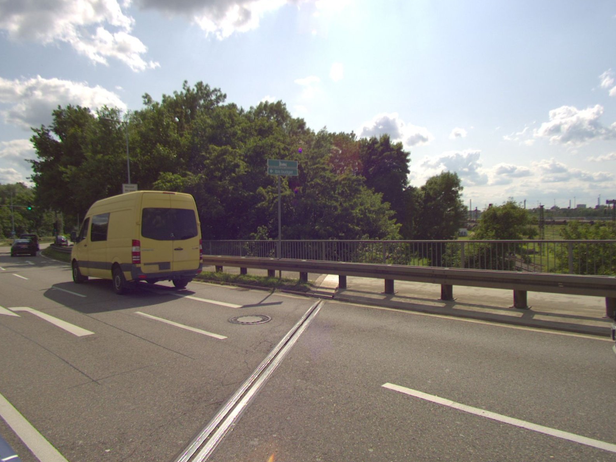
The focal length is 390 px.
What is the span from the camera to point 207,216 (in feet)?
33.2

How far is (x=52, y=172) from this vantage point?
34.5 metres

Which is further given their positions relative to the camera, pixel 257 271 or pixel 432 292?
pixel 257 271

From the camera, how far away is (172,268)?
9.26 m

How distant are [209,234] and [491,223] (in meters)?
34.2

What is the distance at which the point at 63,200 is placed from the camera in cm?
3086

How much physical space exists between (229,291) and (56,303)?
13.8 feet

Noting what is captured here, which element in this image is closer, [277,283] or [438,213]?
[277,283]

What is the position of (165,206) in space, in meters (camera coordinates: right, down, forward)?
(-3.43, -0.56, 9.18)

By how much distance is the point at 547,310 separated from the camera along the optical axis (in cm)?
702

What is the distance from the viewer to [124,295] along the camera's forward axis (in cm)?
959

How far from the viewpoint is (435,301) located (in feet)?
26.7

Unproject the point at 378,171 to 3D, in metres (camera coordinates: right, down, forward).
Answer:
(9.35, -7.73, 52.64)

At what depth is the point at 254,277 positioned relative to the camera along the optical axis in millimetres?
12987

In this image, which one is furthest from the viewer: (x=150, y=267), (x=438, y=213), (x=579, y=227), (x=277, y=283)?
(x=438, y=213)

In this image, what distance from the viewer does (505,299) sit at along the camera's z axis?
8.04 metres

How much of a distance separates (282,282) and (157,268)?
11.7ft

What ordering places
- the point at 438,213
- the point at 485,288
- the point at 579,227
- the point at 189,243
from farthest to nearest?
the point at 438,213
the point at 579,227
the point at 189,243
the point at 485,288

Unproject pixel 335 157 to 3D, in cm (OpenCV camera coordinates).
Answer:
(392, -1055, 5772)

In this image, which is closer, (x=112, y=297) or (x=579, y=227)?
(x=112, y=297)

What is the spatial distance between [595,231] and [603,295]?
60.0 feet

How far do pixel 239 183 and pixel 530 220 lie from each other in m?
28.9

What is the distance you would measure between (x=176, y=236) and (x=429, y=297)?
5.95 meters
